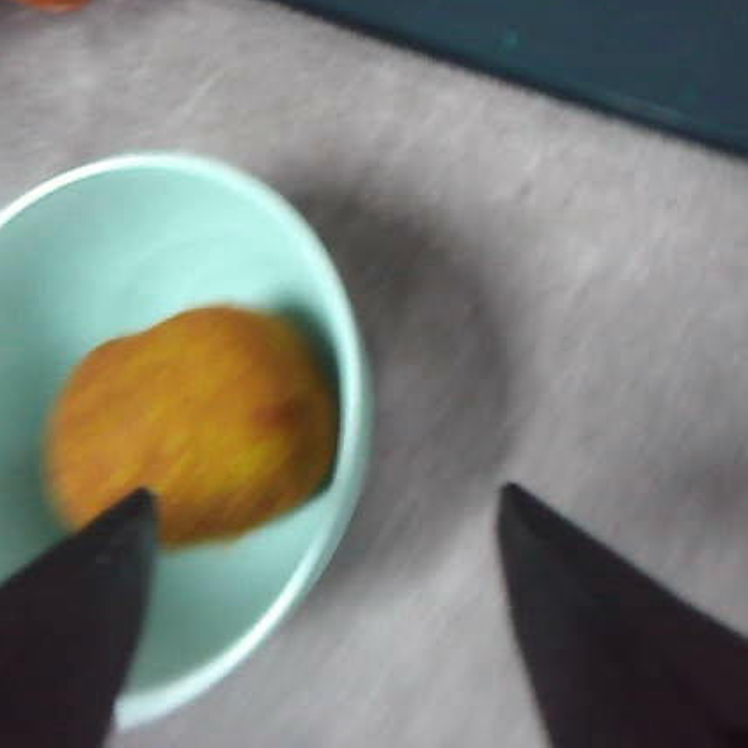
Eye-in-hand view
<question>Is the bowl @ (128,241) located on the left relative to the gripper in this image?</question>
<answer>yes</answer>
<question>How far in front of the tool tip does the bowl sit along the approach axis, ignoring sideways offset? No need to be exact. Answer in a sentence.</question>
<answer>Only counting the approach direction, the bowl is forward of the fingertip plane by 11 cm.</answer>
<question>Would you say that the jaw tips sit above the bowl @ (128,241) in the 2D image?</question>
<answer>No.</answer>
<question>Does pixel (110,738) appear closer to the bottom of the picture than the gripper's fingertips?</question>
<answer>Yes.</answer>
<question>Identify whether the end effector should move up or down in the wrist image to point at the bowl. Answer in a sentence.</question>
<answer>Per the wrist feed, pointing the jaws at the bowl needs a move up.</answer>
